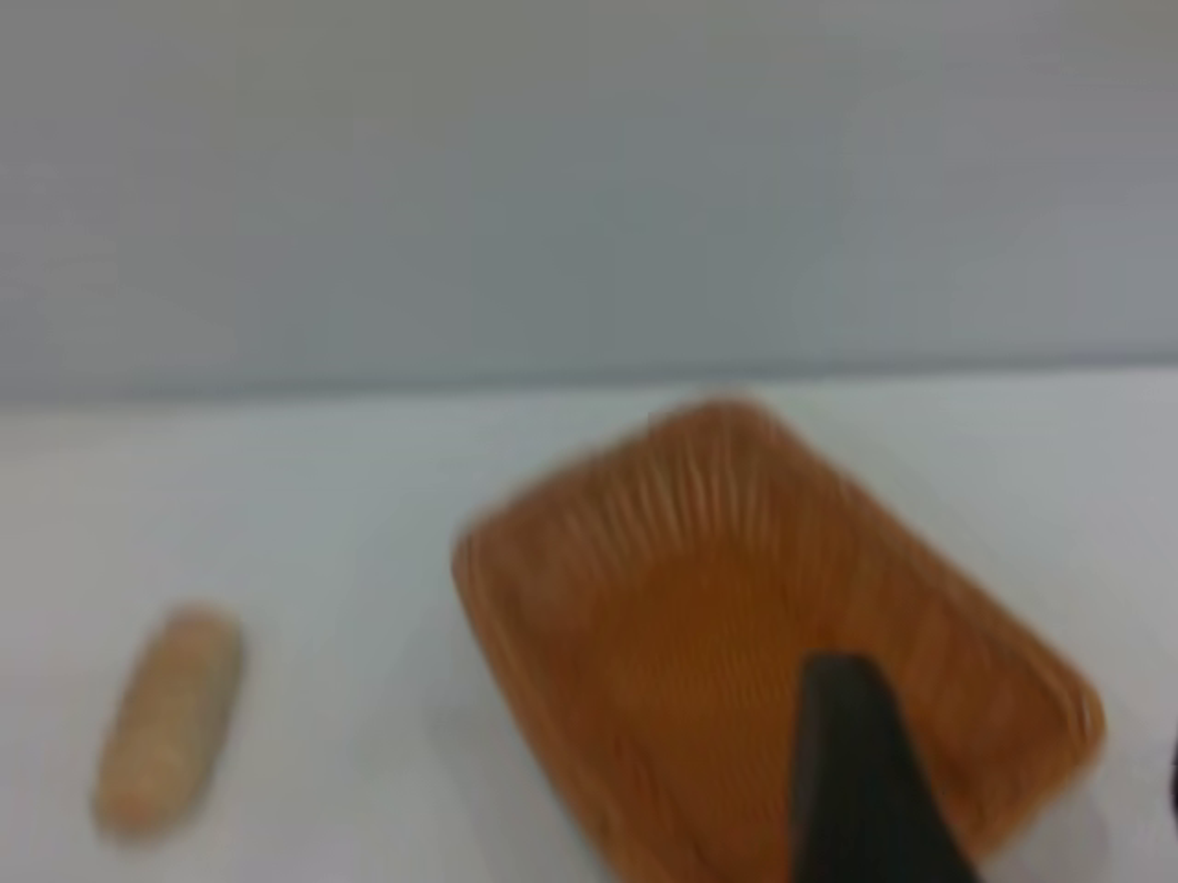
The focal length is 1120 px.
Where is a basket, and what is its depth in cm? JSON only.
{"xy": [648, 598], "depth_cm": 64.8}
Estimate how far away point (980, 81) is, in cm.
61.3
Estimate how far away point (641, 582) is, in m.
0.651
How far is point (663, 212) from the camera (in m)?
0.694
